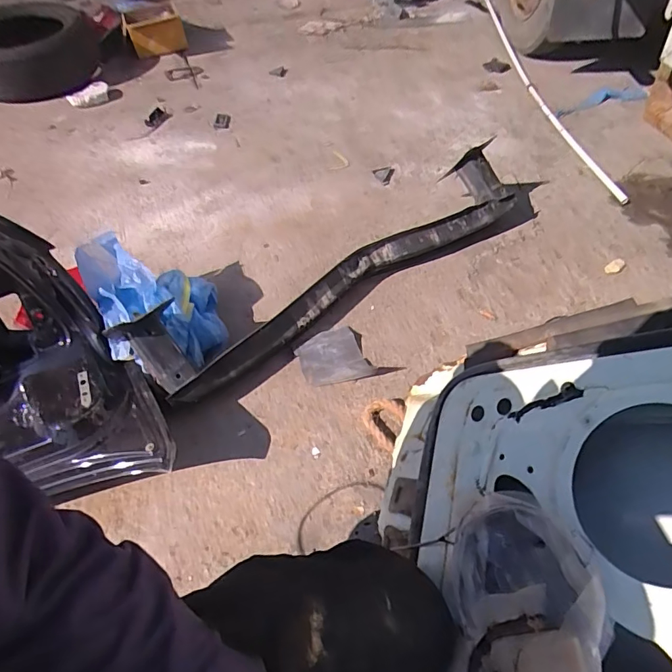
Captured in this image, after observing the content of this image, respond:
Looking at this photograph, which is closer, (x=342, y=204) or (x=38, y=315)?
(x=38, y=315)

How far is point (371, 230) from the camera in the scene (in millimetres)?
1426

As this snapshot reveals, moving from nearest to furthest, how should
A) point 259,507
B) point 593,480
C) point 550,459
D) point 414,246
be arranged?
point 550,459 < point 593,480 < point 259,507 < point 414,246

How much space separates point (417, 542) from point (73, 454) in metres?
0.620

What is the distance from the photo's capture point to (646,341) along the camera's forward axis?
0.433 meters

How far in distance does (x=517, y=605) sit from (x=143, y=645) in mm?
307

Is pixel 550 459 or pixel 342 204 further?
pixel 342 204

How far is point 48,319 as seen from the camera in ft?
3.102

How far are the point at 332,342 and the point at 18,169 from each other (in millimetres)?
1491

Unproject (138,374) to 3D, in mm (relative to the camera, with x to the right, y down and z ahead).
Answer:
(-421, 82, 997)

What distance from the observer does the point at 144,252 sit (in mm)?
1350

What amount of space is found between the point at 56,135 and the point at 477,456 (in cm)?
222.5

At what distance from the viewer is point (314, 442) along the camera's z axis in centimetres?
93.1

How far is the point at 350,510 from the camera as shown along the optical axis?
33.04 inches

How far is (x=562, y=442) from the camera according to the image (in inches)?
18.12

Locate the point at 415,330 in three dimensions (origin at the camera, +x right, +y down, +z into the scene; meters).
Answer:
(0.190, -0.013, 1.123)

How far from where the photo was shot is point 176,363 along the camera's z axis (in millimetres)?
920

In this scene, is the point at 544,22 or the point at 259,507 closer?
the point at 259,507

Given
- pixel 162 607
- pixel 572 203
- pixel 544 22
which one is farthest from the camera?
pixel 544 22

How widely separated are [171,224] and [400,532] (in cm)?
117.2

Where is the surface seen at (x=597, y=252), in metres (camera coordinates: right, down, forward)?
(0.721, -0.230, 1.291)

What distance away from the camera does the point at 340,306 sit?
1159 millimetres

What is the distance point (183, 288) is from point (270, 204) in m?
0.526
